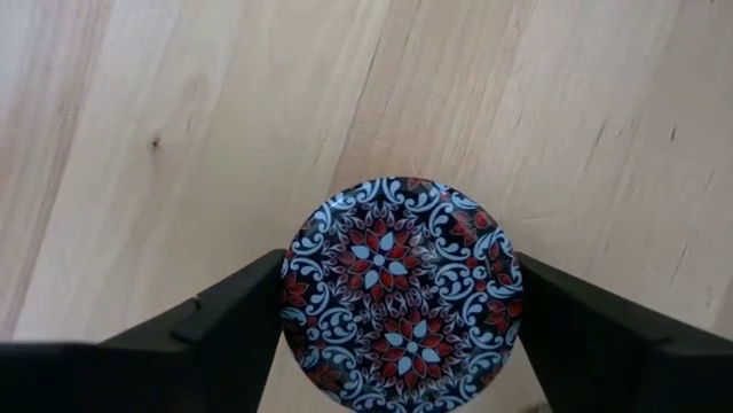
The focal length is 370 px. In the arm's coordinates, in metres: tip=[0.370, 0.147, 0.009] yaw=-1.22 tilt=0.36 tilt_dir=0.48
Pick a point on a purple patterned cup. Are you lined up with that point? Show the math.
Purple patterned cup: pixel (401, 291)
Where the gripper would land: (401, 268)
Gap right in the picture ≈ 0.000 m
Gap up in the picture ≈ -0.002 m
Picture right, in the arm's axes = (cos(yaw), sin(yaw)) = (cos(-1.22), sin(-1.22)) = (0.344, -0.939)
Picture up, in the arm's axes = (-sin(yaw), cos(yaw)) = (0.939, 0.344)
Move = gap right · picture right + gap up · picture up = 0.000 · (0.344, -0.939) + (-0.002) · (0.939, 0.344) = (-0.002, -0.001) m
Target = tip + move = (0.370, 0.147) + (-0.002, -0.001) = (0.368, 0.146) m
Length of the move = √((-0.002)² + (-0.001)²) = 0.002 m
Lined up (within 0.02 m)? 0.002 < 0.02, so yes
